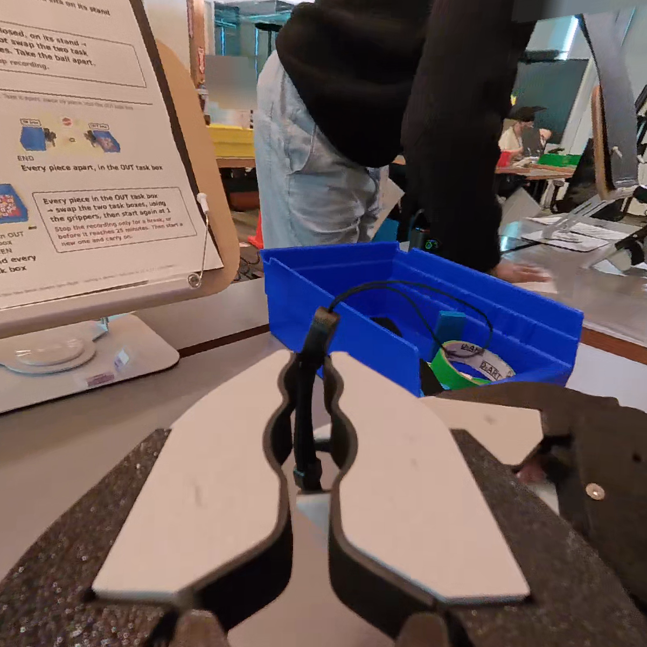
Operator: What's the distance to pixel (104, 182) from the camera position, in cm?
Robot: 38.1
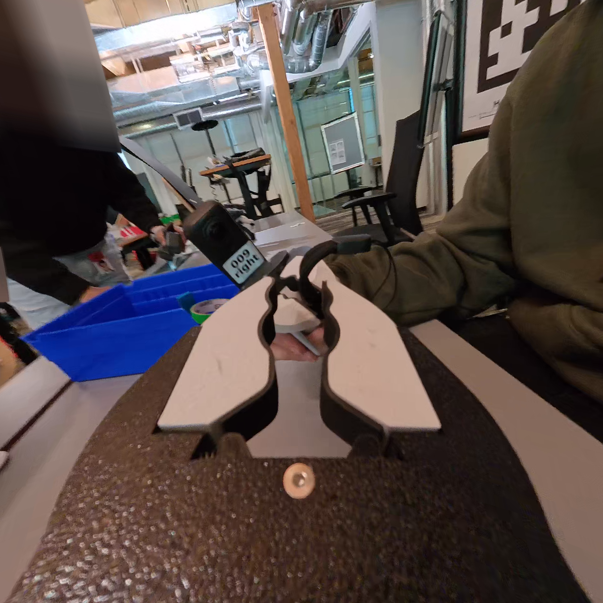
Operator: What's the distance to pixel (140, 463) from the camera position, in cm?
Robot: 5.5
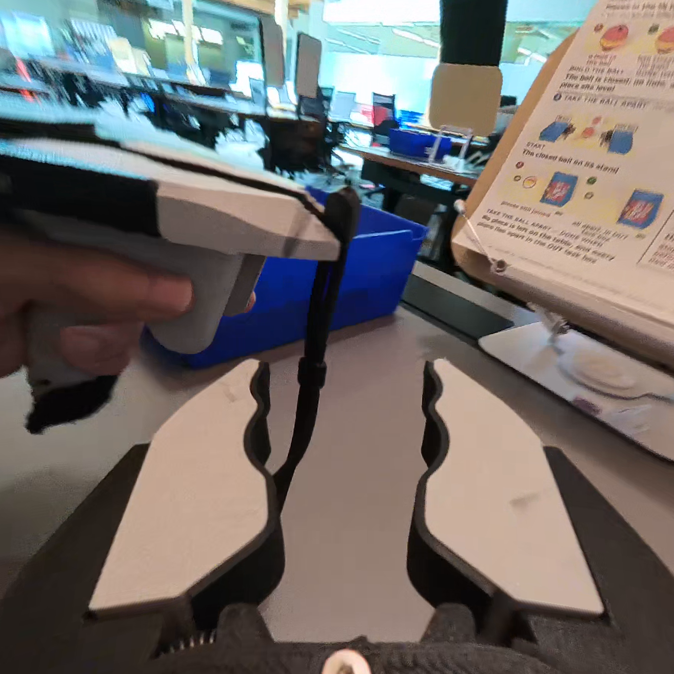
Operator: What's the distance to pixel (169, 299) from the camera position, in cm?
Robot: 13.4
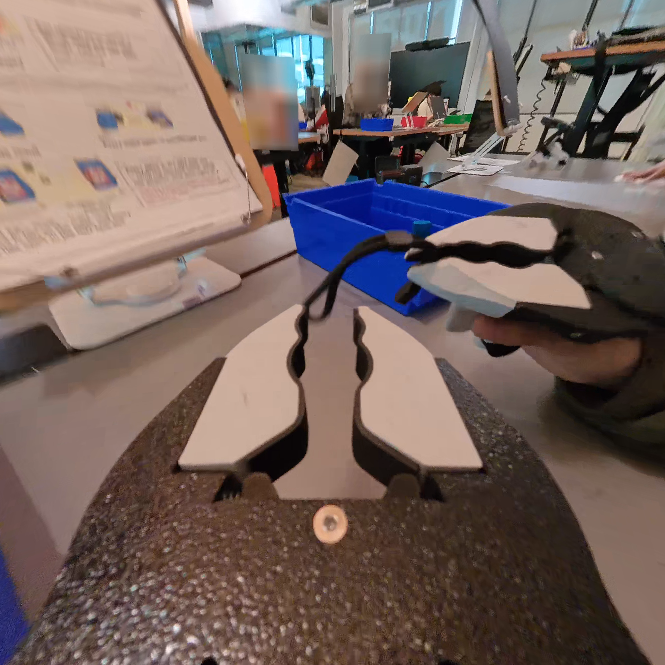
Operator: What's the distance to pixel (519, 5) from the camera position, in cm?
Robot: 482.5
